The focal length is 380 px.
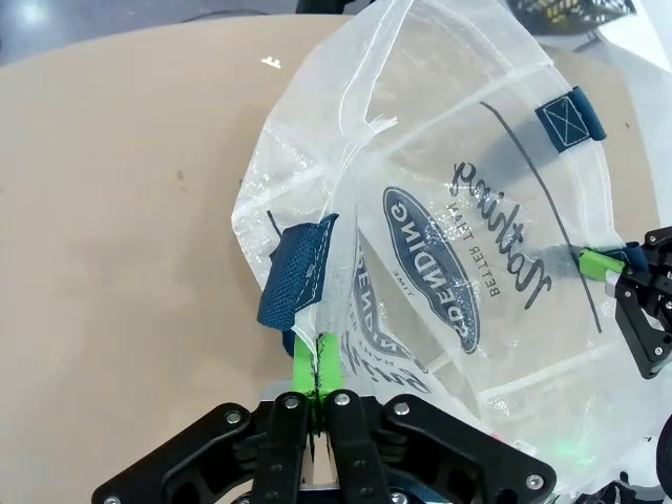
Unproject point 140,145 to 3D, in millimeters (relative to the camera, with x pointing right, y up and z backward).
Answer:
(-183, 105, -313)

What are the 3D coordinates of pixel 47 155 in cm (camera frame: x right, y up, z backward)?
(-27.6, 9.7, -28.1)

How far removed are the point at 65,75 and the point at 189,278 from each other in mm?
254

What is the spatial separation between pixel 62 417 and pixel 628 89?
1119 mm

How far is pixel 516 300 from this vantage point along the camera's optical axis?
29.6 cm

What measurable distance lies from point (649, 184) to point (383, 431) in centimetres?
86.0

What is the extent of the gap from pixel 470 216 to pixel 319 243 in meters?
0.185

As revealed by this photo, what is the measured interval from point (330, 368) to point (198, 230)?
0.245m

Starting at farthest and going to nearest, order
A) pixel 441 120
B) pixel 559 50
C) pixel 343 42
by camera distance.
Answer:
pixel 559 50 > pixel 441 120 > pixel 343 42

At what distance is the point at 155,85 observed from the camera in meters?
0.319

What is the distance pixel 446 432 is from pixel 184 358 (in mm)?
285

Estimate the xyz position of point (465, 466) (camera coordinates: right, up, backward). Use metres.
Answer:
(0.032, -0.052, -0.081)

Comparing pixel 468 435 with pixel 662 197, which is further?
pixel 662 197

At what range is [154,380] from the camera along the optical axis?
0.306 m

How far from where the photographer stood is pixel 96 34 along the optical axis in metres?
1.059

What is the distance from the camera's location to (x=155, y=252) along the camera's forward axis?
1.034ft

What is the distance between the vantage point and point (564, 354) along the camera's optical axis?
0.922ft

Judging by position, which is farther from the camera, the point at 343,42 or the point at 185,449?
the point at 343,42

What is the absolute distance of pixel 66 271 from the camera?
285 mm

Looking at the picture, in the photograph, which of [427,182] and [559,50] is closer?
[427,182]

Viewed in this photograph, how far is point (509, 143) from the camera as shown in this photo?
9.40 inches

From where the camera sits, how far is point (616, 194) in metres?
0.548

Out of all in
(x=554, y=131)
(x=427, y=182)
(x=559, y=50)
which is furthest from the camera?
(x=559, y=50)
